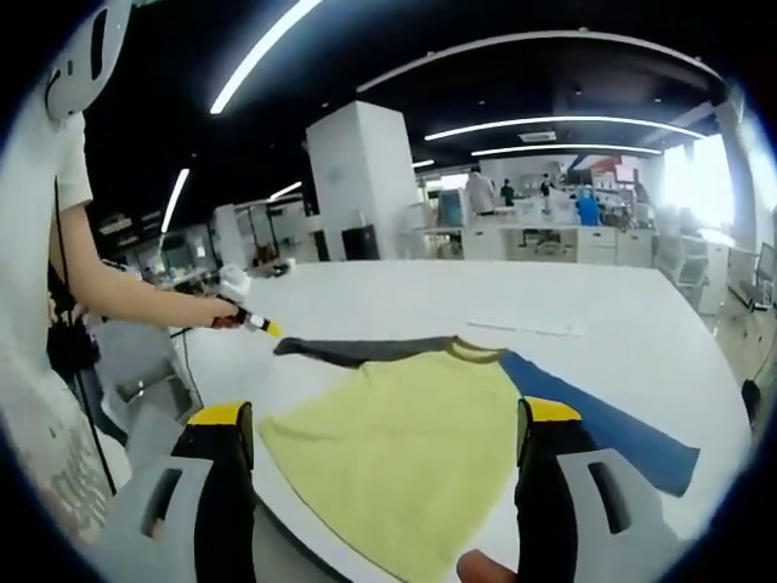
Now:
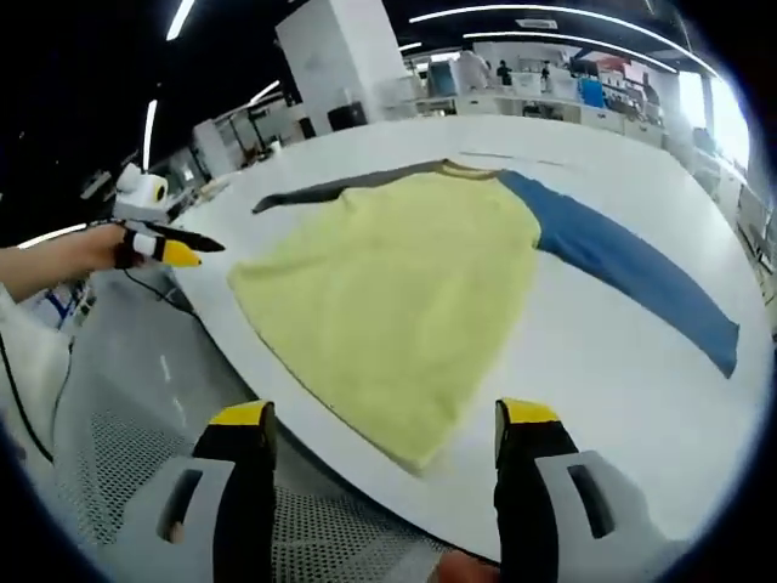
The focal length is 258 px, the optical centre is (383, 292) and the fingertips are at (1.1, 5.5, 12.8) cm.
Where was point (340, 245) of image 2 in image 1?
[364, 427]
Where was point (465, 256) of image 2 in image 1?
[465, 450]
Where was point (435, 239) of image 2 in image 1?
[442, 433]
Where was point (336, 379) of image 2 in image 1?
[366, 536]
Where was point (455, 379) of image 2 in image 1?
[452, 535]
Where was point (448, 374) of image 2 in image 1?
[447, 535]
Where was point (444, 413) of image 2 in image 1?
[443, 558]
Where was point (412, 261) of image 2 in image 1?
[423, 452]
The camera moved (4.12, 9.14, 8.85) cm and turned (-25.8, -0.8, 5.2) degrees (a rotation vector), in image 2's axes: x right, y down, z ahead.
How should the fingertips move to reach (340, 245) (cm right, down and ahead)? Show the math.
In image 1: (364, 427)
Lens distortion: too large to triangulate
Depth ≈ 32.3 cm
Right of the camera ≈ -5.5 cm
Down from the camera ≈ -6.0 cm
Offset = (right, down, depth) − fingertips = (-5.5, -6.0, 32.3) − (1.1, 5.5, 12.8) = (-6.6, -11.5, 19.5) cm
If I closed now, would that point be between the fingertips? no
